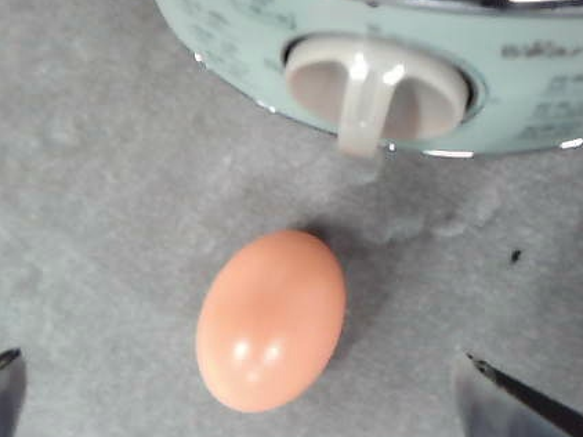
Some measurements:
A gripper closing on the egg needs an opening of about 4cm.
